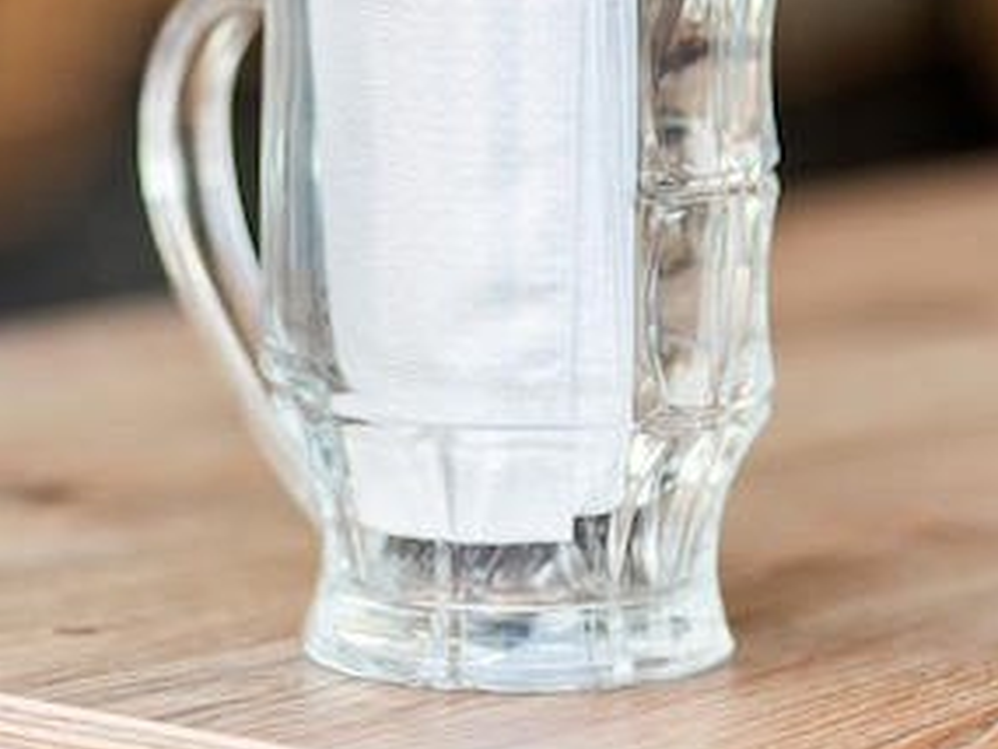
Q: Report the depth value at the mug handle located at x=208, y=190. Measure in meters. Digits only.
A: 1.011
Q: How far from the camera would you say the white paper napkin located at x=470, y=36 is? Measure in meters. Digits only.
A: 0.930
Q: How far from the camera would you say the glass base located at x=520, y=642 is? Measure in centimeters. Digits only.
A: 95.7
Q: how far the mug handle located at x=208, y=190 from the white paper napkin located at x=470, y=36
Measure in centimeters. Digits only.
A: 10.1
